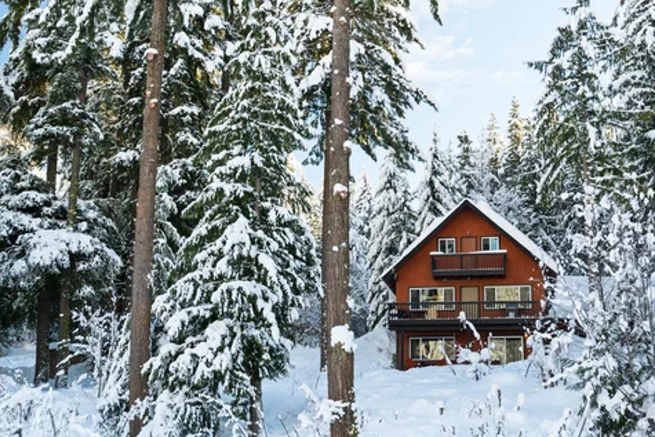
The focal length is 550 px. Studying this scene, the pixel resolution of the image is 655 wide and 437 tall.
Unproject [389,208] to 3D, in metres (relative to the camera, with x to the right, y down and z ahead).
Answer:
(3.93, -0.59, 34.53)

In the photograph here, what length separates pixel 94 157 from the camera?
21045mm

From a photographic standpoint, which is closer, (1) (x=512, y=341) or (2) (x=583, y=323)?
(2) (x=583, y=323)

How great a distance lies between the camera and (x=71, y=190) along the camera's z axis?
781 inches

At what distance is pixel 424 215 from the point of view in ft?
111

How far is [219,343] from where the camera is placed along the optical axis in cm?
1150

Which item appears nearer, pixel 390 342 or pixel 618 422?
pixel 618 422

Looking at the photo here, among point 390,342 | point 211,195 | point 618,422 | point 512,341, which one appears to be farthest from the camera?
point 390,342

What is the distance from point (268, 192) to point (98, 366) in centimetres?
661

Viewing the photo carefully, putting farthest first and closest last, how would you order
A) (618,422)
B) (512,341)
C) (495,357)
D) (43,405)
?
(512,341) → (495,357) → (618,422) → (43,405)

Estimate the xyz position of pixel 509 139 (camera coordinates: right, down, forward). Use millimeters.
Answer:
(17601, -7573, 52642)

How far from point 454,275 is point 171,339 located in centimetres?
1946

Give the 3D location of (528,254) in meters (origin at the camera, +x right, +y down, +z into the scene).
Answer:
(10.29, 1.84, 27.58)

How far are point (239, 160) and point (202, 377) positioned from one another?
4.80 m

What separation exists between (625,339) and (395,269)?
67.0 ft

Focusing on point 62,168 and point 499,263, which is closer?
point 62,168

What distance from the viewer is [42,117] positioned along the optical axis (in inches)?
746

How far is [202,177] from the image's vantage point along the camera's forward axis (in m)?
17.8

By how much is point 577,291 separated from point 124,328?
1085 cm

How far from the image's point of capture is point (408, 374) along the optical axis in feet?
65.7

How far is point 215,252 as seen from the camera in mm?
12369

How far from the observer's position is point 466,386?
49.6 feet

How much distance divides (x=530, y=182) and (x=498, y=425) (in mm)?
36038
